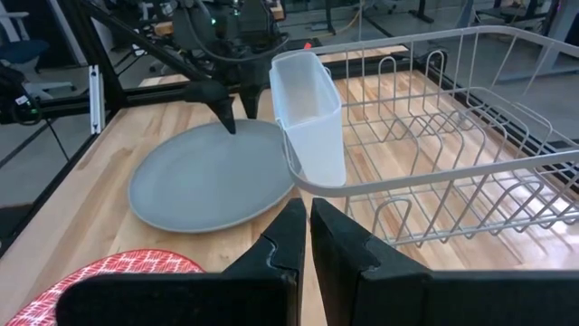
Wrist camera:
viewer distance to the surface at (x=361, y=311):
58 mm
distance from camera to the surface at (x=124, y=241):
363 mm
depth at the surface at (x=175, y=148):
508 mm
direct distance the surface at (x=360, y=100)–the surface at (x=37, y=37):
3783 mm
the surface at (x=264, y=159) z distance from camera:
469 mm
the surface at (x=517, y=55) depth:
2778 mm
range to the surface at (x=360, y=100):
600 mm
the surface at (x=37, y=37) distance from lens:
2981 mm
